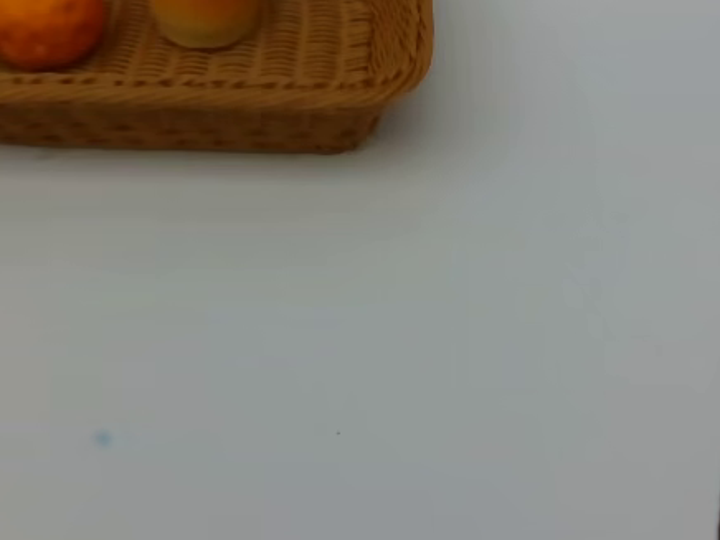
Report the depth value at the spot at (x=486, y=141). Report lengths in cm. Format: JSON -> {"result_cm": 55.6}
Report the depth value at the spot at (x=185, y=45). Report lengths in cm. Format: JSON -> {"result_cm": 59.0}
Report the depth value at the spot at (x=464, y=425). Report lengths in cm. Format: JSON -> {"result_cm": 43.9}
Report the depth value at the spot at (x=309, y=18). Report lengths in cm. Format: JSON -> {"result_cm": 61.6}
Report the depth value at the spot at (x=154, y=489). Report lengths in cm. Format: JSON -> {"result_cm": 41.9}
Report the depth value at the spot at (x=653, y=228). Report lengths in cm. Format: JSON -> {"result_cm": 51.3}
